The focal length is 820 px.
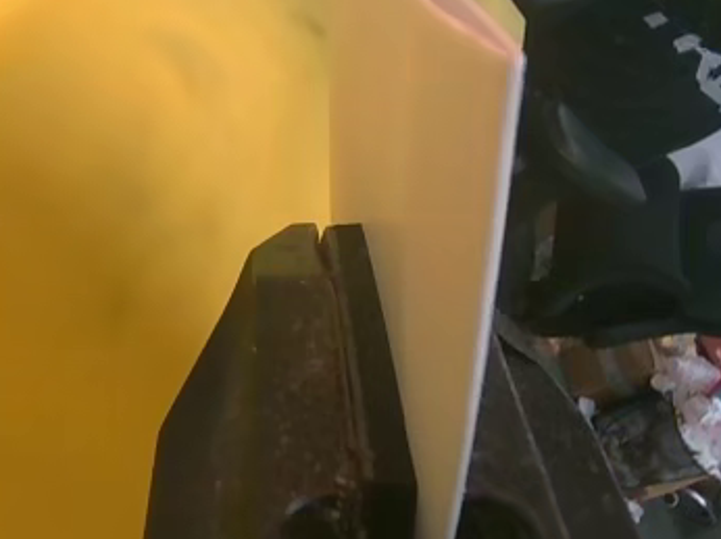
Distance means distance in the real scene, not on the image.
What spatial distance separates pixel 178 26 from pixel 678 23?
0.168m

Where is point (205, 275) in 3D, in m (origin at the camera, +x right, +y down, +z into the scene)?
(-0.028, 0.001, 0.147)

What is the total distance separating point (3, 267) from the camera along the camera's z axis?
0.364ft

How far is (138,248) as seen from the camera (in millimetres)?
135

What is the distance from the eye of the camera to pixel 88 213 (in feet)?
0.422

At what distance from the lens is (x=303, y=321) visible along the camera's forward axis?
69 millimetres

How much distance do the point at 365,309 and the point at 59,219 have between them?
7.1 centimetres

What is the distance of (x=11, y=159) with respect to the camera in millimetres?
119

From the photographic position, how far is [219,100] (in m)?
0.173

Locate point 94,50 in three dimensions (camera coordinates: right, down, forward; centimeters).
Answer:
(-4.9, -4.1, 14.5)

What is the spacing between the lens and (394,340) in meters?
0.067

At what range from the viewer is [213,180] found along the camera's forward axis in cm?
16.0

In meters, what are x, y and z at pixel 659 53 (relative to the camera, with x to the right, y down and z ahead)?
(0.096, -0.071, 0.270)

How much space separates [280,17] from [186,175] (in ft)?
0.253

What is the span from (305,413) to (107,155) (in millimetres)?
90

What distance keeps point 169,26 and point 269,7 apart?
4.8 cm

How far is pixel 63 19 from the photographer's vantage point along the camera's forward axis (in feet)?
0.463

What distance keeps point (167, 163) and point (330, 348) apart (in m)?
0.094
